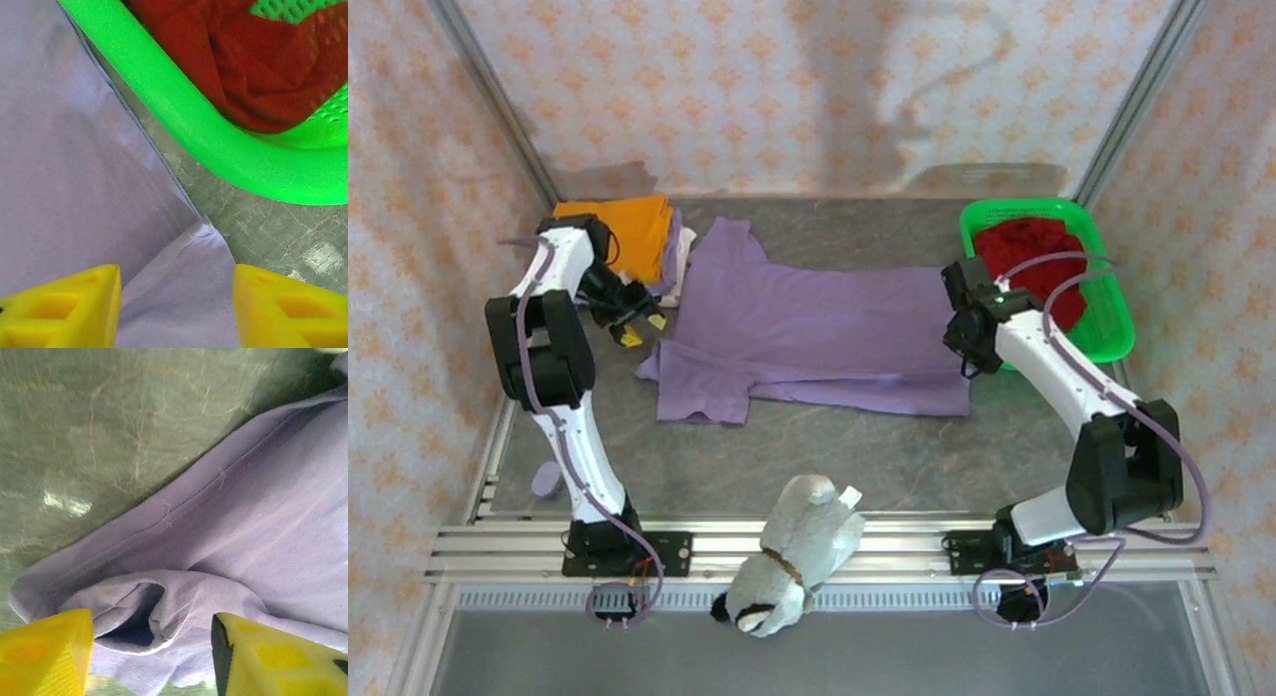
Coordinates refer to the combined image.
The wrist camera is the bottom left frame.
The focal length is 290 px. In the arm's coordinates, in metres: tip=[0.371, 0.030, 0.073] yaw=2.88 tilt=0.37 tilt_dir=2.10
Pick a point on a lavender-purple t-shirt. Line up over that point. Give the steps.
Lavender-purple t-shirt: at (296, 529)
Where the gripper would land: (119, 520)
Offset right in the image ≈ 0.108 m
Offset up in the image ≈ -0.033 m
Image right, in the arm's axes = (cos(yaw), sin(yaw)) = (cos(2.88), sin(2.88)) = (-0.966, 0.259)
Image up, in the arm's axes = (-sin(yaw), cos(yaw)) = (-0.259, -0.966)
Move = offset right * image right + offset up * image up = 0.108 * (-0.966, 0.259) + (-0.033) * (-0.259, -0.966) = (-0.096, 0.060) m
Target = tip + move = (0.371, 0.030) + (-0.096, 0.060) = (0.275, 0.090) m
Length of the move = sqrt((-0.096)^2 + 0.060^2) = 0.113 m
Already lined up (within 0.02 m)? 0.113 >= 0.02, so no
